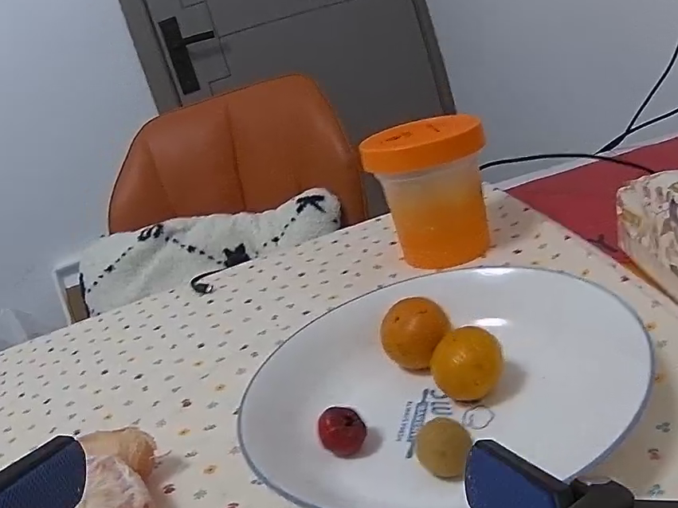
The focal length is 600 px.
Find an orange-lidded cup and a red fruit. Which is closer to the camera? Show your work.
Orange-lidded cup: pixel (425, 167), depth ≈ 42.0 cm
Red fruit: pixel (341, 429), depth ≈ 28.2 cm
Compare the depths: 28.2 < 42.0
Closer to the camera: red fruit
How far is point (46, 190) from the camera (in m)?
1.72
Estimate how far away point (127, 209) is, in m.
1.03
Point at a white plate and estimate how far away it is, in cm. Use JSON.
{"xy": [571, 393], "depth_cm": 26.3}
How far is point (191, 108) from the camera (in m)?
1.07
